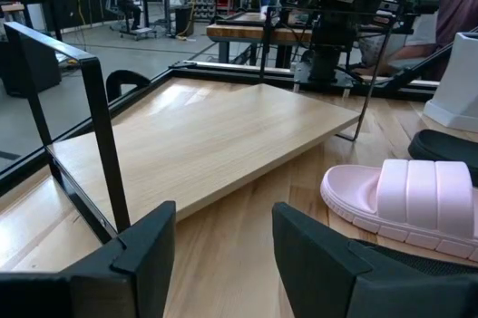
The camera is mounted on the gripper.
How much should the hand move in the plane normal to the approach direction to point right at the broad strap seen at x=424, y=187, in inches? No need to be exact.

Right by 8in, then down by 2in.

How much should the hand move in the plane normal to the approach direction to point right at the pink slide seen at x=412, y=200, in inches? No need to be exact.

Right by 7in, then down by 3in.

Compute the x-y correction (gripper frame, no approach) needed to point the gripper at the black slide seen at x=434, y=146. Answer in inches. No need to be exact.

Right by 12in, then down by 2in.

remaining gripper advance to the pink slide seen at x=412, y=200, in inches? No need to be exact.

6in.

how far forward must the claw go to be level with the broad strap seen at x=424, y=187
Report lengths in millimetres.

149mm.

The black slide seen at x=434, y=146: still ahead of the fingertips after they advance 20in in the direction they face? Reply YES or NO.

NO.

